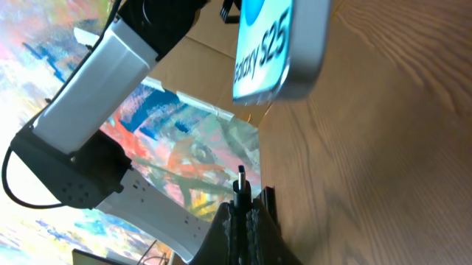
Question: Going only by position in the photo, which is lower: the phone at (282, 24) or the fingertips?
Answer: The fingertips

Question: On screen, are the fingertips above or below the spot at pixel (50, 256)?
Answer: Above

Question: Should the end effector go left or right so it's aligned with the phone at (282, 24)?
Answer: Right

